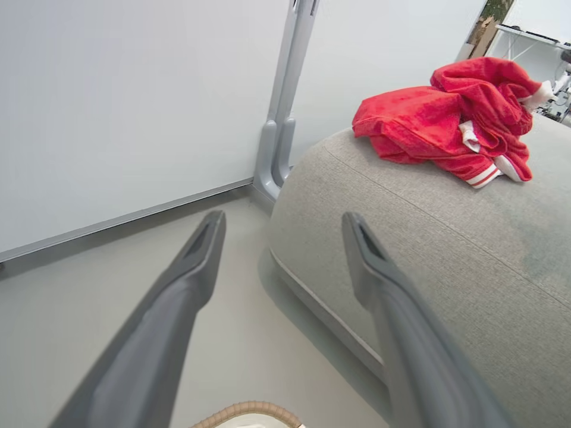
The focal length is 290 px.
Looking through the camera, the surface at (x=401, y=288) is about 75 millimetres away.
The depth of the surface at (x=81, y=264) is 540 millimetres.
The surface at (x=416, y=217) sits 351 millimetres from the camera.
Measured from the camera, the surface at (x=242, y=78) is 568 millimetres away.
